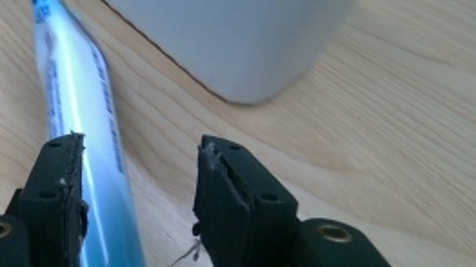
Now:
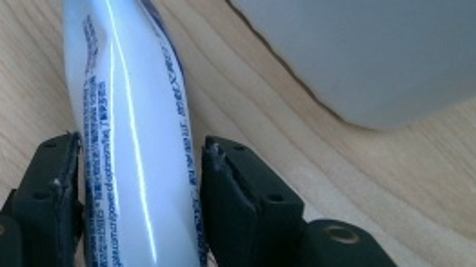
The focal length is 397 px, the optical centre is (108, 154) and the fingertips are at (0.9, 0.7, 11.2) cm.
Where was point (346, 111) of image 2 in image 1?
[227, 94]
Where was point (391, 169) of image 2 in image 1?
[266, 131]
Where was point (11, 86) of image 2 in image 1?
[6, 95]
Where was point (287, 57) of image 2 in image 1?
[184, 64]
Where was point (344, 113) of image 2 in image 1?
[227, 96]
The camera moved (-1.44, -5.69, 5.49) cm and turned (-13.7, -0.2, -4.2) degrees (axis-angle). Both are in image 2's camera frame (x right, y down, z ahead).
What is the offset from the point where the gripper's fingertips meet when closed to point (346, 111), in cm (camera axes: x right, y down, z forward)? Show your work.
Same point in image 1: (227, 94)
Lens distortion: small
Corrected for the turn = (227, 94) rotated by (13.7, 0.2, 4.2) degrees = (244, 1)
Shift in y = 1 - 111 = -110 px
Pixels from centre = 1 - 154 = -153 px
Depth = (focal length × move down - pixels from centre × move ahead) / shift = (397 × (-5.69) - (-153) × 5.49) / (-110) = (-2258.93 - (-839.97)) / (-110) = -1418.96 / (-110) = 12.9 cm
Right of the camera = (x - centre x) × depth / focal length = (346 - 108) × 12.9 / 397 = 7.7 cm
Down from the camera = (y - centre y) × depth / focal length = (111 - 154) × 12.9 / 397 = -1.4 cm
From the fingertips = (right, down, depth) - fingertips = (7.7, -1.4, 12.9) - (0.9, 0.7, 11.2) = (6.8, -2.1, 1.7) cm
Between the fingers? no
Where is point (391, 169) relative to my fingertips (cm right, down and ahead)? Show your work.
Same point in image 1: (266, 131)
Lens distortion: small
Corrected for the turn = (266, 131) rotated by (13.7, 0.2, 4.2) degrees = (279, 45)
Shift in y = 45 - 169 = -124 px
Pixels from centre = 45 - 154 = -109 px
Depth = (focal length × move down - pixels from centre × move ahead) / shift = (397 × (-5.69) - (-109) × 5.49) / (-124) = (-2258.93 - (-598.41)) / (-124) = -1660.52 / (-124) = 13.4 cm
Right of the camera = (x - centre x) × depth / focal length = (391 - 108) × 13.4 / 397 = 9.6 cm
Down from the camera = (y - centre y) × depth / focal length = (169 - 154) × 13.4 / 397 = 0.5 cm
From the fingertips = (right, down, depth) - fingertips = (9.6, 0.5, 13.4) - (0.9, 0.7, 11.2) = (8.7, -0.2, 2.2) cm
Between the fingers? no
